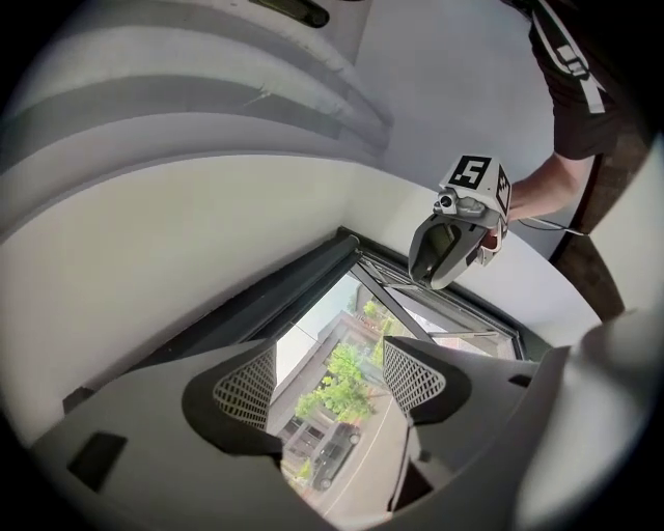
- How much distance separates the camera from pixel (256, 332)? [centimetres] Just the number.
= 27.2
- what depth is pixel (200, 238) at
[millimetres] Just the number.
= 188
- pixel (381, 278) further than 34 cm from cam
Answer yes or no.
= Yes
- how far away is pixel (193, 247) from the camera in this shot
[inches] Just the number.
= 7.2
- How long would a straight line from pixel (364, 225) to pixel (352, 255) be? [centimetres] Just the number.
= 13.6
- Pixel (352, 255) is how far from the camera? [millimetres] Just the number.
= 569
